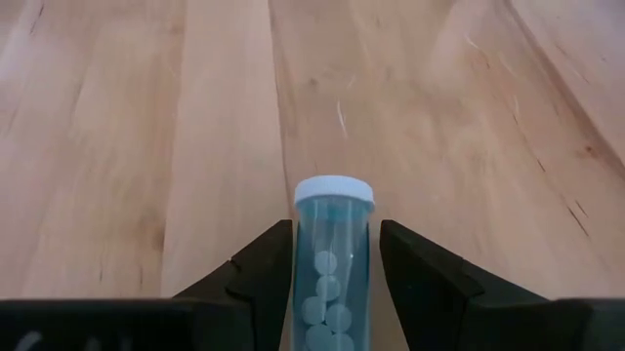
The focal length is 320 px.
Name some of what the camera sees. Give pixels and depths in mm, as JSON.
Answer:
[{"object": "teal vial", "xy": [331, 268], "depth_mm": 92}]

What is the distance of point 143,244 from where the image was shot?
11.4cm

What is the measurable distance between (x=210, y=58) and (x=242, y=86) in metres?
0.026

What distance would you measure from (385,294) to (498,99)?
105 millimetres

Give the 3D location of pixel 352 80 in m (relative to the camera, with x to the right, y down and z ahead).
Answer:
(0.020, -0.046, 0.151)

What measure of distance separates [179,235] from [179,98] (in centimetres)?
6.7

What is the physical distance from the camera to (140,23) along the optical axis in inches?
6.80

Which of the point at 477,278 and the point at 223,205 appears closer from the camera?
the point at 477,278

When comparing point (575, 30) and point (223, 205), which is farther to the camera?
point (575, 30)

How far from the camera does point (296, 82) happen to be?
0.151 metres

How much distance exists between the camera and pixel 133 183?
0.413 feet

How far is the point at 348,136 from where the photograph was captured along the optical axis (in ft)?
0.447

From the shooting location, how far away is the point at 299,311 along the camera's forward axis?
9.4 cm

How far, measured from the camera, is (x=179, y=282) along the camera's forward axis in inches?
4.25

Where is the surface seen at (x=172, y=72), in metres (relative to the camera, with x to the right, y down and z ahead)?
(-0.068, -0.051, 0.155)

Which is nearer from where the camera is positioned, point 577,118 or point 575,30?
point 577,118

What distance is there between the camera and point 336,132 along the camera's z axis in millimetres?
137

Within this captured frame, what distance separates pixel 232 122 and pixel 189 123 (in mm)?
19
